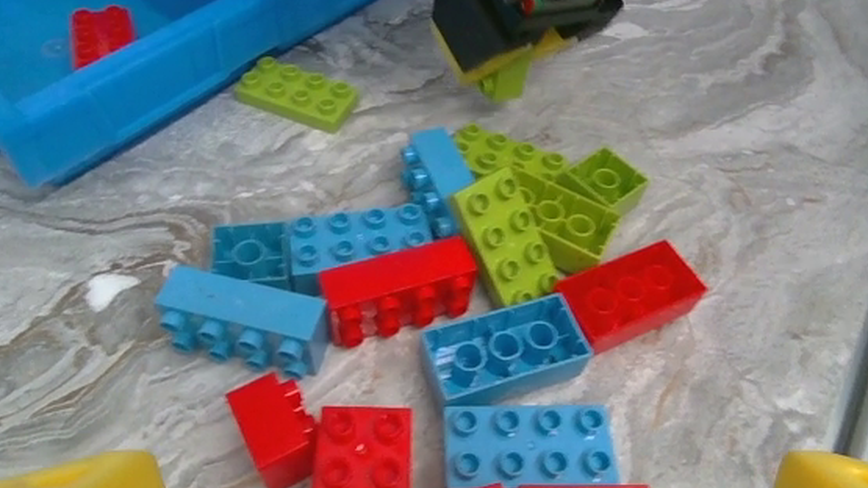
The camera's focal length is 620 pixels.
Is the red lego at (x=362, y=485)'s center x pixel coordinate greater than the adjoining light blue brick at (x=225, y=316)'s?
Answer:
Yes.
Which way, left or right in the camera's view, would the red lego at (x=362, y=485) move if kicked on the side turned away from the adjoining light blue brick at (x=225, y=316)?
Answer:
Left.
